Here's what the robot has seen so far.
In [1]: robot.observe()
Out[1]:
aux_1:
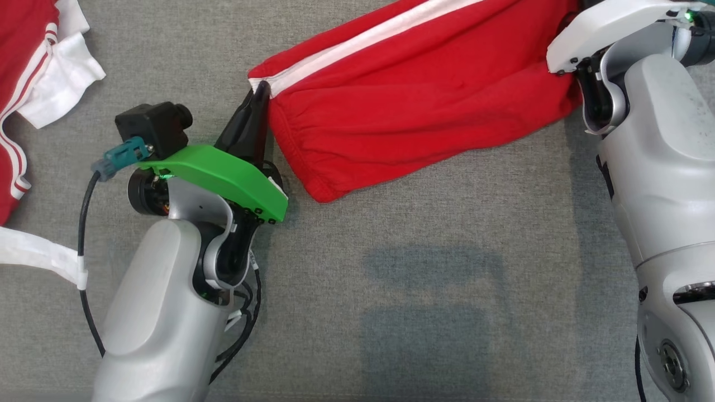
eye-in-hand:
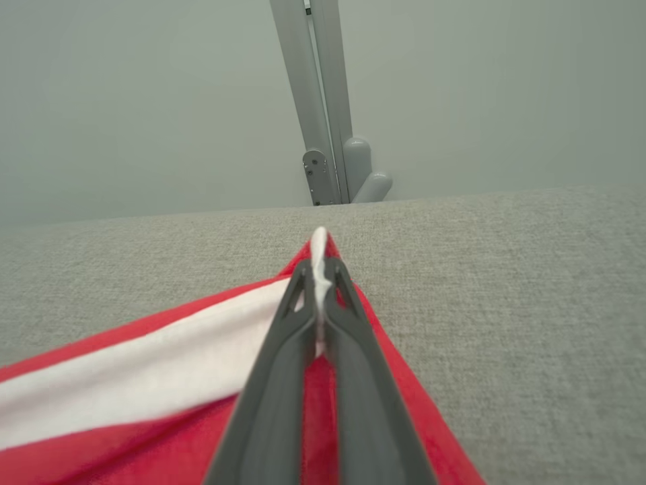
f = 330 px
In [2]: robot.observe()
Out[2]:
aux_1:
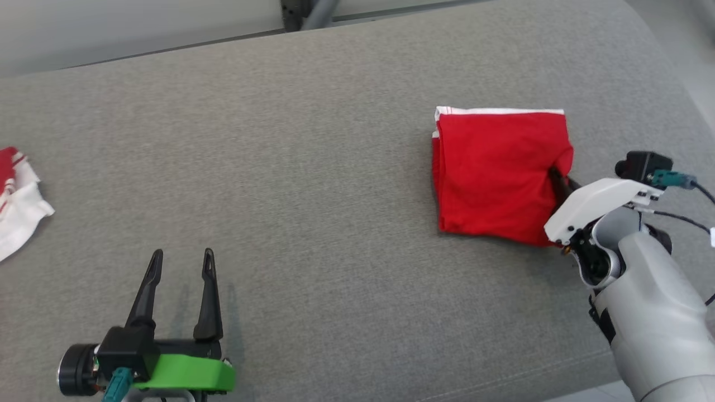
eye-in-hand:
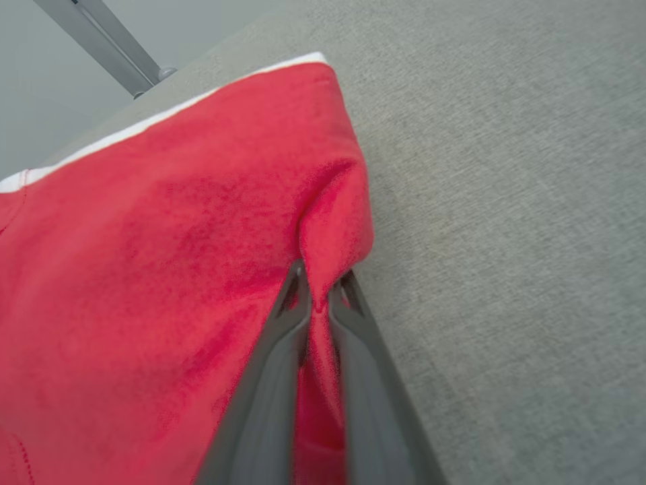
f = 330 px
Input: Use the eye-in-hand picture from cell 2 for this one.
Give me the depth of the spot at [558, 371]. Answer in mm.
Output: 106 mm.
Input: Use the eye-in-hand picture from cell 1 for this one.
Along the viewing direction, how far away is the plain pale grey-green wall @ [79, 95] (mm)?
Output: 464 mm.
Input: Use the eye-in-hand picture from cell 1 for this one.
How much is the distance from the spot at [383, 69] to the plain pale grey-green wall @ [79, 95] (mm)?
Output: 439 mm.
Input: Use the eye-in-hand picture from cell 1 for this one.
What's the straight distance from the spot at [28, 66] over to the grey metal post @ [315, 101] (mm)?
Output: 419 mm.
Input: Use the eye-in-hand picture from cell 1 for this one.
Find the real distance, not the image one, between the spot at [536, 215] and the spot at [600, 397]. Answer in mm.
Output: 76 mm.
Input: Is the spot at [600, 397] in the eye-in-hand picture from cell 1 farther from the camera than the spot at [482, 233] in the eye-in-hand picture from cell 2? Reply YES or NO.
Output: NO.
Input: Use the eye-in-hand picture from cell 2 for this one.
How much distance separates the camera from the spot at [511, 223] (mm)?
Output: 130 mm.
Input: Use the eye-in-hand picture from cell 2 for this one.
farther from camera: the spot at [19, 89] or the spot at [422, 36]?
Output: The spot at [19, 89].
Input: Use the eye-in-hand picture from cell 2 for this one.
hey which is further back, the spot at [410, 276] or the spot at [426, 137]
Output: The spot at [426, 137].
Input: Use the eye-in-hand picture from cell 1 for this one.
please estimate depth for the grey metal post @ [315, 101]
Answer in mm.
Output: 442 mm.
